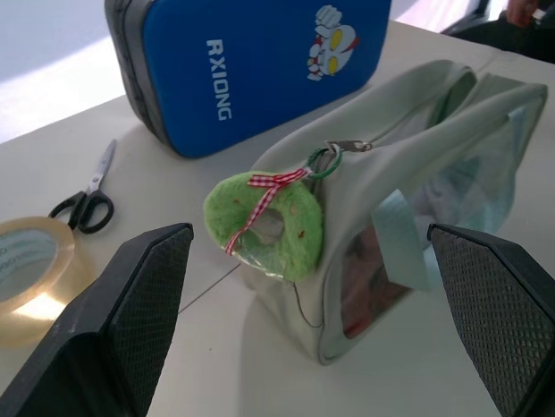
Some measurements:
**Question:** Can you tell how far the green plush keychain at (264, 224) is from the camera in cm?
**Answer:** 19.7 centimeters.

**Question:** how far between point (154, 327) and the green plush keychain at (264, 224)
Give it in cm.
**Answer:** 12.7 centimeters.

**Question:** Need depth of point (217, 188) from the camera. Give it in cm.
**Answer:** 20.2 centimeters.

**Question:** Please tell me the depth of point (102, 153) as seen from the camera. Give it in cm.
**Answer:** 46.7 centimeters.

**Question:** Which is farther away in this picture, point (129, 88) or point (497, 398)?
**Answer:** Point (129, 88).

